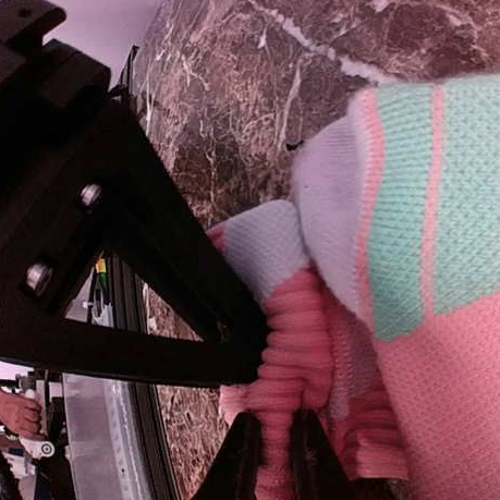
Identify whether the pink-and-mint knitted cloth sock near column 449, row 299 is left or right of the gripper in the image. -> Right, I think.
